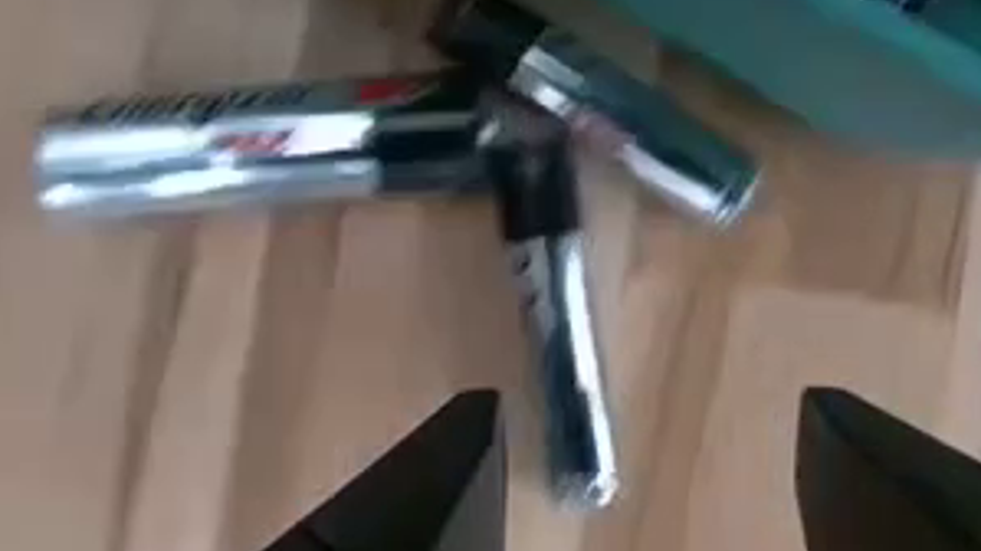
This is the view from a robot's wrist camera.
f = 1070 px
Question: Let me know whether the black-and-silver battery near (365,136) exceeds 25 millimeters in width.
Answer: no

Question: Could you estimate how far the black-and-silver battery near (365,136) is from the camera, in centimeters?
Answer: 12 centimeters

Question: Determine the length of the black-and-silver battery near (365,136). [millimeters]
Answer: 49 millimeters

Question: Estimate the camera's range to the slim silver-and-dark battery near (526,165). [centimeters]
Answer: 13 centimeters

